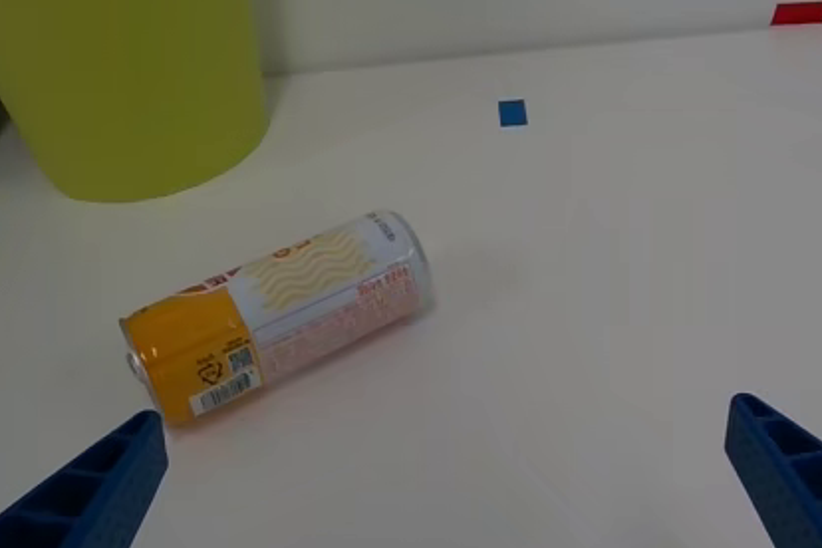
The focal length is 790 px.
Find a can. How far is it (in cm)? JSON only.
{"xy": [227, 338], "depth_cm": 32.4}
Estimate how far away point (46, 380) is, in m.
0.37
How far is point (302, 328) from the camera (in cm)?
33.9
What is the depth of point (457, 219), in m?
0.45
